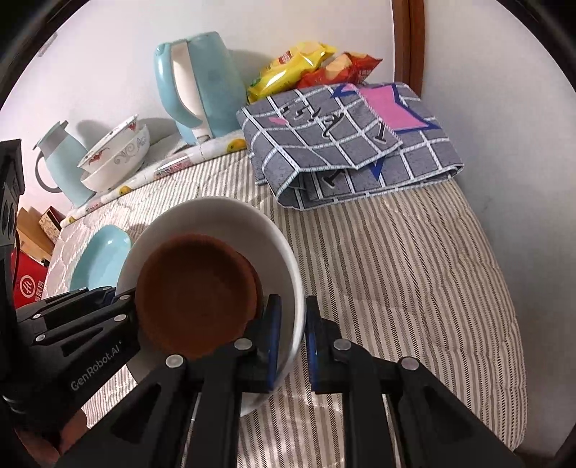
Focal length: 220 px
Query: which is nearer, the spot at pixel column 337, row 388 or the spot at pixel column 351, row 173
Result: The spot at pixel column 337, row 388 is closest.
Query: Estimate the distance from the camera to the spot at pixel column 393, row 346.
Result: The depth is 16.1 centimetres.
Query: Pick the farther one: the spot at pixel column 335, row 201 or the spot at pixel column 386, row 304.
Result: Probably the spot at pixel column 335, row 201.
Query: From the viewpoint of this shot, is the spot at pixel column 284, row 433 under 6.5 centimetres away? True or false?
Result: false
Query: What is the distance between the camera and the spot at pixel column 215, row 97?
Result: The spot at pixel column 215, row 97 sits about 28.3 centimetres away.
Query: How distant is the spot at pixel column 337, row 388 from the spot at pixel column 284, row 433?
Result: They're about 13.5 centimetres apart.
